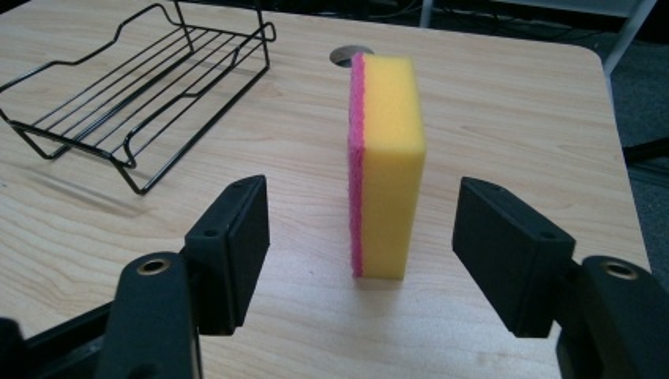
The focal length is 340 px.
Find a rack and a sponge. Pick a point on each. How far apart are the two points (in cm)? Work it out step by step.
Rack: pixel (188, 71), depth ≈ 37.8 cm
Sponge: pixel (387, 136), depth ≈ 13.0 cm
Difference across the image ≈ 21.2 cm
Depth difference = 37.8 - 13.0 = 24.8 cm
Distance = √(difference across the image² + depth difference²) = √(21.2² + 24.8²) = 32.6 cm
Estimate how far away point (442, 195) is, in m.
0.249
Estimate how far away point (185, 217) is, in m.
0.248
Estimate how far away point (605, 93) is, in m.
0.316
